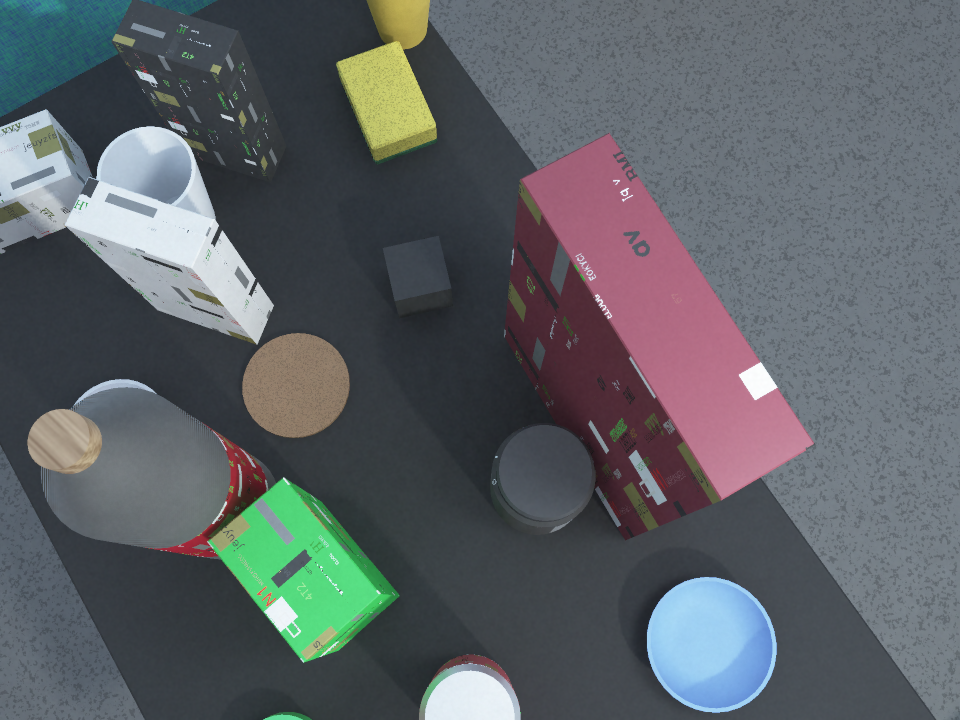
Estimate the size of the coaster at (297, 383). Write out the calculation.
True size: about 8.7 cm
Endpoints: (258, 423), (333, 348)
Size in pixels = sqrt((333 - 258)^2 + (423 - 348)^2) = 106 px
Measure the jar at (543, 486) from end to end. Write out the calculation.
True size: about 8.3 cm
Endpoints: (543, 423), (543, 534)
Size in pixels = 534 - 423 = 111 px
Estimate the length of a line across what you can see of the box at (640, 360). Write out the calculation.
True size: about 19.5 cm
Endpoints: (530, 174), (723, 498)
Size in pixels = sqrt((723 - 530)^2 + (498 - 174)^2) = 377 px
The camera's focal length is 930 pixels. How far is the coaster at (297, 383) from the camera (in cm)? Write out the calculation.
Distance from the camera = focal length * true size / size in pixels = 930 * 8.7 / 106 = 76.3 cm
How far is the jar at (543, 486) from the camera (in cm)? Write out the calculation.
Distance from the camera = focal length * true size / size in pixels = 930 * 8.3 / 111 = 69.5 cm
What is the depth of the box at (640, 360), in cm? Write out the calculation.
Distance from the camera = focal length * true size / size in pixels = 930 * 19.5 / 377 = 48.1 cm
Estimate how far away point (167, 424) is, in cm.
52.3
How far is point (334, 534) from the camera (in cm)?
62.3
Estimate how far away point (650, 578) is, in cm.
74.3
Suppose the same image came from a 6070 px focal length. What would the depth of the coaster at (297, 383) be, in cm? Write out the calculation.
Distance from the camera = focal length * true size / size in pixels = 6070 * 8.7 / 106 = 498.2 cm
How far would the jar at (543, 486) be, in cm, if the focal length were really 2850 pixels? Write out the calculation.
Distance from the camera = focal length * true size / size in pixels = 2850 * 8.3 / 111 = 213.1 cm
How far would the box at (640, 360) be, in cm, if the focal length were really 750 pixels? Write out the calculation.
Distance from the camera = focal length * true size / size in pixels = 750 * 19.5 / 377 = 38.8 cm
